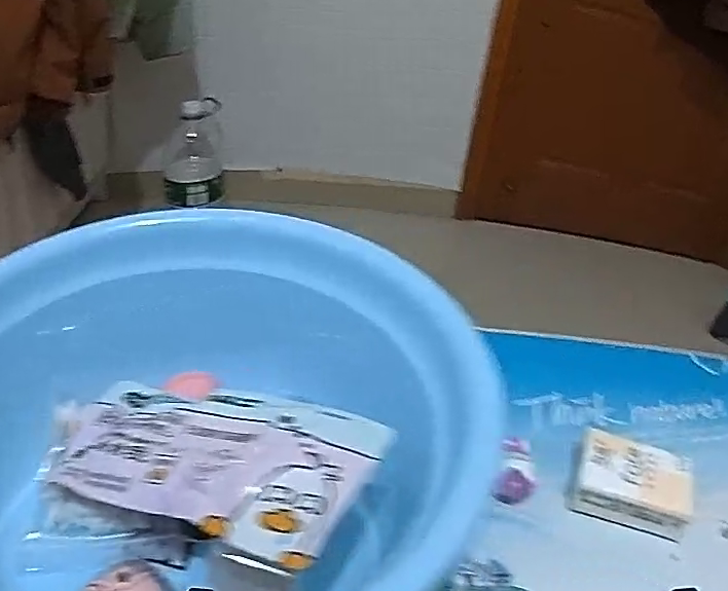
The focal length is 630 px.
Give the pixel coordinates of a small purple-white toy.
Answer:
(514, 473)

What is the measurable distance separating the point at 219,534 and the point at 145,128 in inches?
65.35

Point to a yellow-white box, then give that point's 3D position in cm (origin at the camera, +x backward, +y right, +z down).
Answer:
(635, 491), at (-28.0, 13.4, 9.4)

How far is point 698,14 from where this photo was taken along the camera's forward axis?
129.0cm

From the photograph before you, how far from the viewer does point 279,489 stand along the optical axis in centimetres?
21.2

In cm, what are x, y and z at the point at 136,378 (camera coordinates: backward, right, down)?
(-32.0, -12.2, 4.0)

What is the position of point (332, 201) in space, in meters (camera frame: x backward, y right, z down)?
(-1.757, -0.090, -0.262)

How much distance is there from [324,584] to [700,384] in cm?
30.6

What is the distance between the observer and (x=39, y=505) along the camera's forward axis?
264 millimetres

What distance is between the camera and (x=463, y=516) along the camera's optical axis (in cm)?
17.3

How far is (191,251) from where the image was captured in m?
0.32

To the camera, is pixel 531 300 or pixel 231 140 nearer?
pixel 531 300

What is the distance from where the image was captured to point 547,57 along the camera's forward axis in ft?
4.89

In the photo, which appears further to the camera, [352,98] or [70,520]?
[352,98]

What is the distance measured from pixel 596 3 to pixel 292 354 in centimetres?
145.2

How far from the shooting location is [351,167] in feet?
5.65

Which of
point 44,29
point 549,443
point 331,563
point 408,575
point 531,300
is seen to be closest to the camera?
point 408,575

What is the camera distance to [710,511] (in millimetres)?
300

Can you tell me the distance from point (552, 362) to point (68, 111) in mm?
1020
